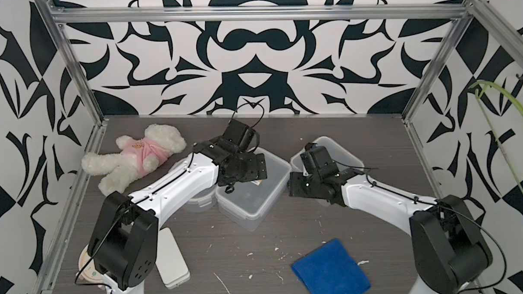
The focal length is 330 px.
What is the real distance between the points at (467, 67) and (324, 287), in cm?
76.3
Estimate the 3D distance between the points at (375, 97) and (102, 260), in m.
1.075
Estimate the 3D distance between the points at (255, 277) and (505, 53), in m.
0.830
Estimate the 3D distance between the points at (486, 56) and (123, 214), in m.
1.002
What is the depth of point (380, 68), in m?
1.122
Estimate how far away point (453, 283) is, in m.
0.470
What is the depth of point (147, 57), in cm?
107.5
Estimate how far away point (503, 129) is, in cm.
83.0
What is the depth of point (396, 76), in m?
1.140
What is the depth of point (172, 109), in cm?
124.2
